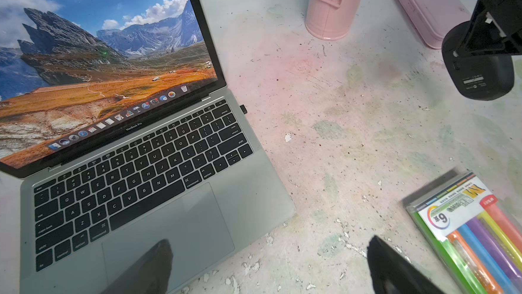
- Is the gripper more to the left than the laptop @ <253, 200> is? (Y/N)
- N
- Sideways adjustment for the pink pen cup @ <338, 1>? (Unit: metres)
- Right by 0.111 m
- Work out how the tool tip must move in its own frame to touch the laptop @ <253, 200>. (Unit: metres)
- Left by 0.020 m, then down by 0.101 m, then forward by 0.124 m
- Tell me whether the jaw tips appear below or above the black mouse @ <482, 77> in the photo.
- Below
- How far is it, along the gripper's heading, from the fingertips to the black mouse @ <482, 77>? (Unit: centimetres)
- Around 15.6 cm
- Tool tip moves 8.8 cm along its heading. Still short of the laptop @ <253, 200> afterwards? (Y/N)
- Y
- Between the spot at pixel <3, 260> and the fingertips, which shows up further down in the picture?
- The spot at pixel <3, 260>
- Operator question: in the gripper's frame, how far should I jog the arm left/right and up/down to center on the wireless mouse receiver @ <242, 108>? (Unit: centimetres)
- Left by 4.2 cm, then down by 2.8 cm
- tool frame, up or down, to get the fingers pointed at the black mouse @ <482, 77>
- Up
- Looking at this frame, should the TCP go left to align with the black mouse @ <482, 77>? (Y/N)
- N
